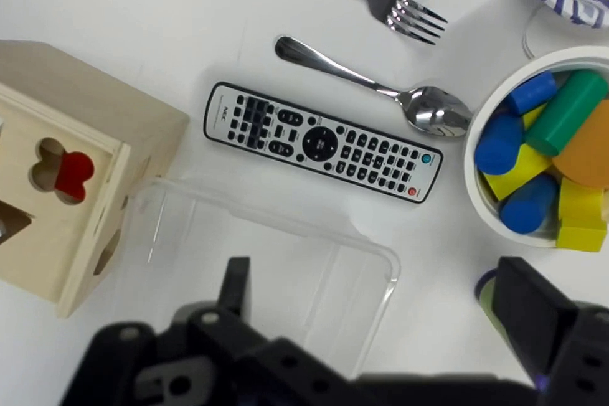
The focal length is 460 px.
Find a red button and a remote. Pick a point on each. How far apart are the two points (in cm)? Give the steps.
Red button: at (412, 191), depth ~ 39.9 cm
Remote: at (323, 142), depth ~ 37.9 cm
Offset in the image plane ~ 8.8 cm
Depth offset = 39.9 - 37.9 = 2.0 cm
Distance = sqrt(offset in the image plane**2 + depth offset**2) = sqrt(8.8**2 + 2.0**2) = 9.0 cm
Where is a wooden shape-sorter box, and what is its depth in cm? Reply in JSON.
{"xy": [8, 172], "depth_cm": 29.1}
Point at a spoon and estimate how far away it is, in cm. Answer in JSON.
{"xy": [344, 71], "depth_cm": 37.7}
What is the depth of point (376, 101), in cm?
38.8
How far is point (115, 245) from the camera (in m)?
0.35
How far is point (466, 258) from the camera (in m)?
0.43
